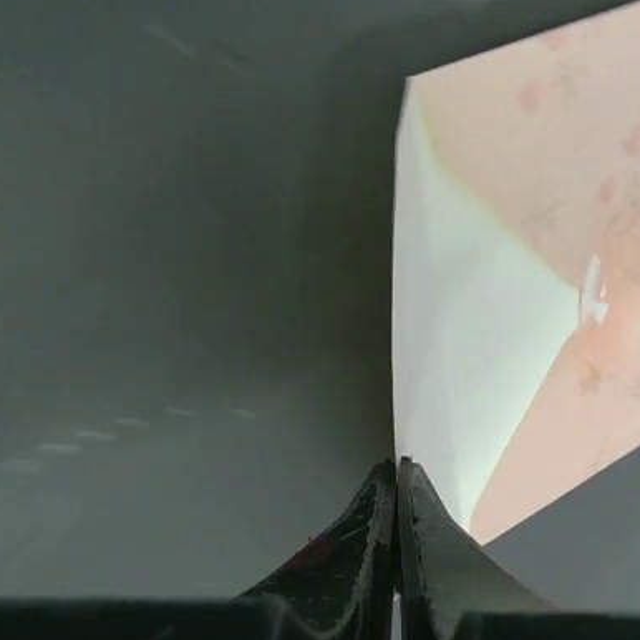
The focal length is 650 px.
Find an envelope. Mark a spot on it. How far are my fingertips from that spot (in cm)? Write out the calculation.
Where the fingertips would meet: at (397, 477), depth ≈ 14.9 cm
Envelope: at (556, 151), depth ≈ 17.8 cm
Ahead = object depth - fingertip depth = 17.8 - 14.9 = 2.9 cm
Right of the fingertips ≈ 4.3 cm
Down from the fingertips ≈ -8.5 cm
Total distance = √(ahead² + right² + down²) = √(2.9² + 4.3² + (-8.5)²) = 10.0 cm
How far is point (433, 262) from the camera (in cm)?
17.4
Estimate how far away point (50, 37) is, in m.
0.115
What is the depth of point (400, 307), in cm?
17.5
